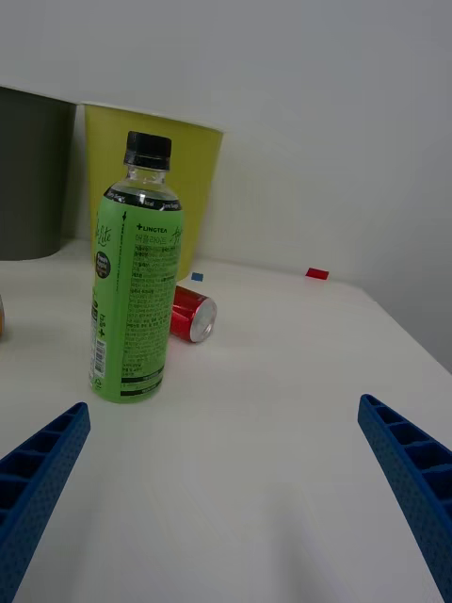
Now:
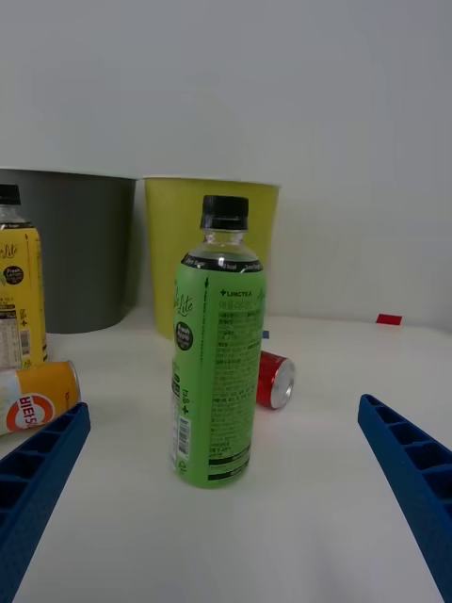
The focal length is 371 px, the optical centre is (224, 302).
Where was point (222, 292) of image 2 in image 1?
[138, 226]
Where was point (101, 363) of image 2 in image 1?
[30, 290]
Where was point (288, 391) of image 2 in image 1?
[208, 328]
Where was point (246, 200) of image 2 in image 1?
[169, 140]
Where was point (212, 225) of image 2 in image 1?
[134, 162]
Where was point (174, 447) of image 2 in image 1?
[91, 366]
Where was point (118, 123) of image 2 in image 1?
[59, 35]
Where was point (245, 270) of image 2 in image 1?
[164, 208]
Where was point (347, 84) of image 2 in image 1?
[302, 32]
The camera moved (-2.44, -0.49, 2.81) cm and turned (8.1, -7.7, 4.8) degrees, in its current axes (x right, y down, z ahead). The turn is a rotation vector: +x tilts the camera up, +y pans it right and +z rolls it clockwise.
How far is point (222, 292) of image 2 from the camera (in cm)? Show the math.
Same point in image 1: (138, 226)
Lens distortion: small
Without the rotation = (138, 226) rotated by (-8.1, 7.7, -4.8) degrees = (187, 286)
Disparity in x = 187 - 222 = -35 px
Pixels from centre = 187 - 224 = -37 px
Depth = (focal length * move right - pixels from centre * move ahead) / disparity = (371 * (-2.44) - (-37) * 2.81) / (-35) = (-905.24 - (-103.97)) / (-35) = -801.27 / (-35) = 22.9 cm
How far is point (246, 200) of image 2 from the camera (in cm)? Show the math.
Same point in image 1: (169, 140)
Lens distortion: small
Without the rotation = (169, 140) rotated by (-8.1, 7.7, -4.8) degrees = (210, 204)
Disparity in x = 210 - 246 = -36 px
Pixels from centre = 210 - 224 = -14 px
Depth = (focal length * move right - pixels from centre * move ahead) / disparity = (371 * (-2.44) - (-14) * 2.81) / (-36) = (-905.24 - (-39.34)) / (-36) = -865.9 / (-36) = 24.1 cm
